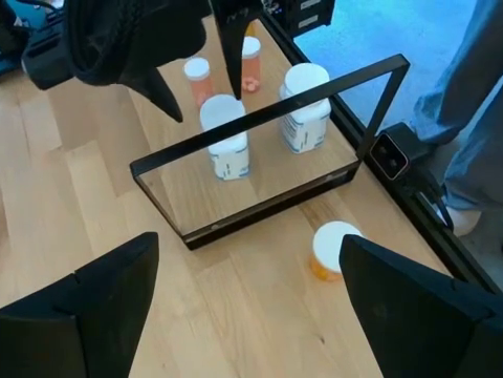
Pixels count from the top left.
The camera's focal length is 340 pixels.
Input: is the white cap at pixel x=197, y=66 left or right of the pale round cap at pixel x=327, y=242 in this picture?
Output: left
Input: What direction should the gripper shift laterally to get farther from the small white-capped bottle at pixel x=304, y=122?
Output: left
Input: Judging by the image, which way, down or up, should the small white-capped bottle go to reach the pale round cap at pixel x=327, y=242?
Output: down
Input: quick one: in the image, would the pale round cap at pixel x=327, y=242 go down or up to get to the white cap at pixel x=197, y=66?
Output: up
